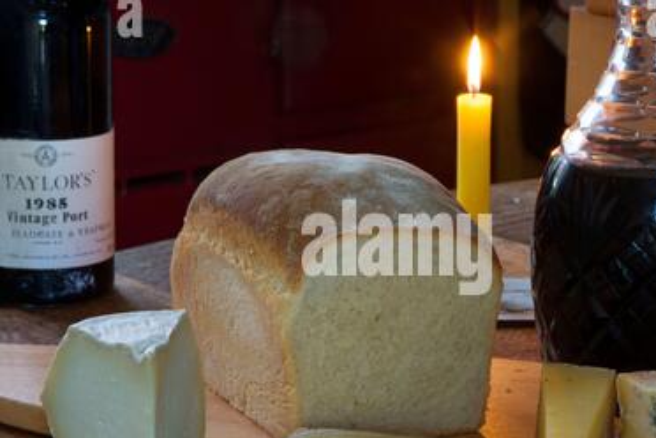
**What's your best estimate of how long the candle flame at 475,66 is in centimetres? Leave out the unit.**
3.1

